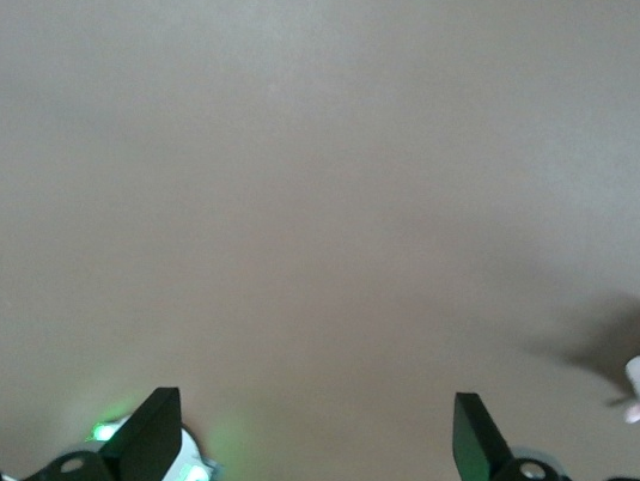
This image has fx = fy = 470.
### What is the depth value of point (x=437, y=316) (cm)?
59.7cm

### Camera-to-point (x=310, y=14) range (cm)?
52.5cm

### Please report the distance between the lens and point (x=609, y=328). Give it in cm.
56.6cm

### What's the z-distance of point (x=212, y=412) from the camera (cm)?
69.1cm

